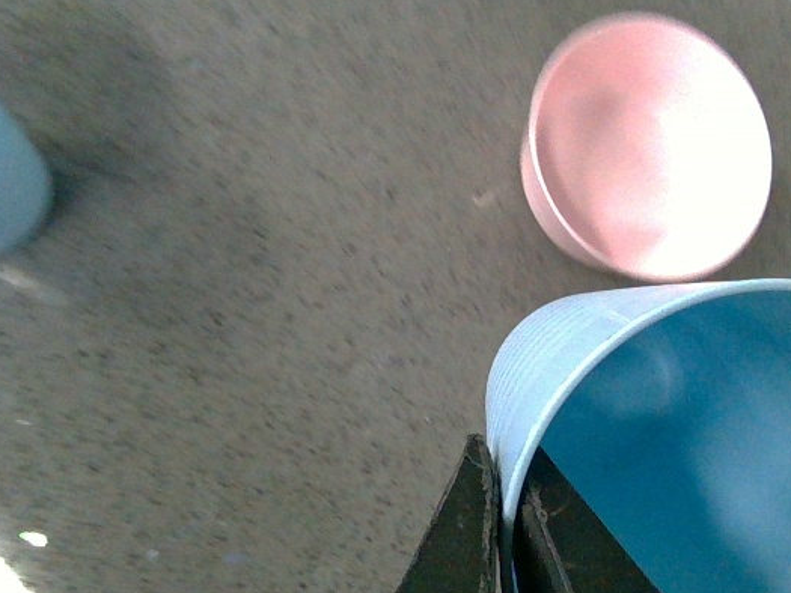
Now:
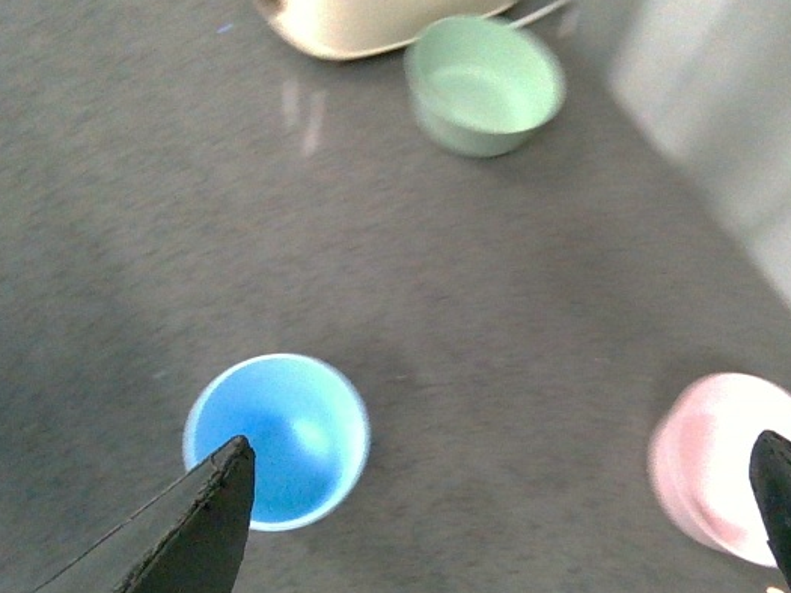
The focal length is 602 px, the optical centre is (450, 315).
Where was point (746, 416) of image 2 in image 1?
[664, 92]
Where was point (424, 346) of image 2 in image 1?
[182, 2]
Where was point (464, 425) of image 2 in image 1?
[248, 115]
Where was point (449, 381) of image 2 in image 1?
[224, 53]
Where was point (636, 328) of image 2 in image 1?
out of view
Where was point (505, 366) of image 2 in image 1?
[311, 30]
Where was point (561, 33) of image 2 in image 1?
out of view
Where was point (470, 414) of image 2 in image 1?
[257, 100]
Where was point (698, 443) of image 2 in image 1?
[592, 133]
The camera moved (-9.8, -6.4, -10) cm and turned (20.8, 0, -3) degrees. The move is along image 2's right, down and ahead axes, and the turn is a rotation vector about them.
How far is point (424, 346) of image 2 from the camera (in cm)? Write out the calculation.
Same point in image 1: (182, 2)
Lens distortion: small
Without the rotation = (182, 2) rotated by (-20.8, 0, 3) degrees = (221, 233)
Parallax in x = 221 - 424 = -203 px
Pixels from centre = 221 - 450 = -229 px
Depth = (focal length * move right - pixels from centre * move ahead) / parallax = (602 * (-9.8) - (-229) * (-10)) / (-203) = (-5899.6 - 2290) / (-203) = -8189.6 / (-203) = 40.3 cm
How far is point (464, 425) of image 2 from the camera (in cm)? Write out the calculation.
Same point in image 1: (248, 115)
Lens distortion: small
Without the rotation = (248, 115) rotated by (-20.8, 0, 3) degrees = (263, 331)
Parallax in x = 263 - 464 = -201 px
Pixels from centre = 263 - 450 = -187 px
Depth = (focal length * move right - pixels from centre * move ahead) / parallax = (602 * (-9.8) - (-187) * (-10)) / (-201) = (-5899.6 - 1870) / (-201) = -7769.6 / (-201) = 38.7 cm
